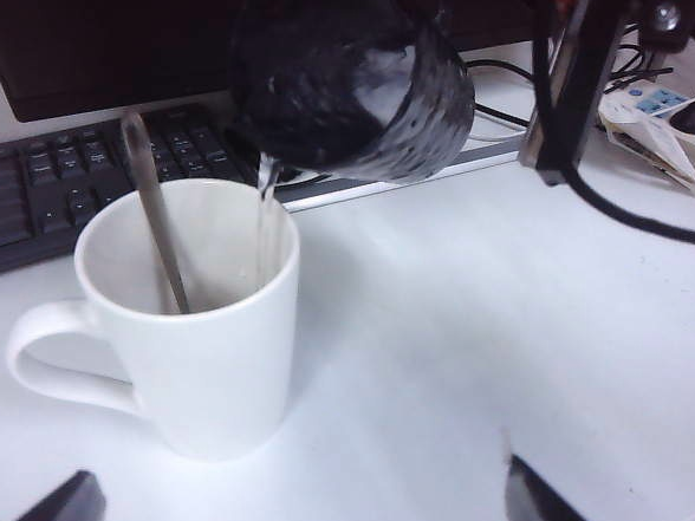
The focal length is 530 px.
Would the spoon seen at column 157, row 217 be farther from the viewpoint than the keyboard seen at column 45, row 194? No
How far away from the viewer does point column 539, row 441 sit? 29.4 cm
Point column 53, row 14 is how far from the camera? 31.1 cm
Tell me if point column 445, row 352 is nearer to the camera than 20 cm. No
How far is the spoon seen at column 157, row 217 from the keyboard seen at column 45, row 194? 19.2 cm
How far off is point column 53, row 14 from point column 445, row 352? 30.4 cm
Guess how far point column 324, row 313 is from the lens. 35.0 cm
